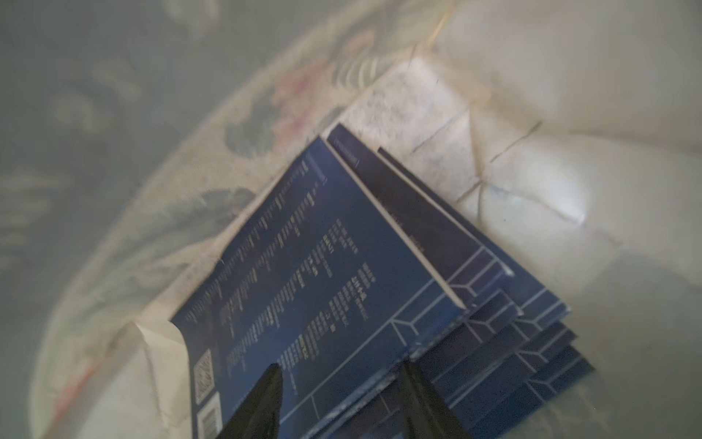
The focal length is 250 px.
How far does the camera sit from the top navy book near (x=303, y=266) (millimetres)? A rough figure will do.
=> 122 mm.
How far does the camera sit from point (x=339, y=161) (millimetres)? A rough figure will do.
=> 125 mm.
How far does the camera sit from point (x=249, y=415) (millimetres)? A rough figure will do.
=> 67 mm.
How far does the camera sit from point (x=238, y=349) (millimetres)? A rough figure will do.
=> 132 mm.
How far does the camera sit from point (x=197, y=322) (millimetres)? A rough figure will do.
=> 156 mm.
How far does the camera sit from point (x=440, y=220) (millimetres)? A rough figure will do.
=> 105 mm.
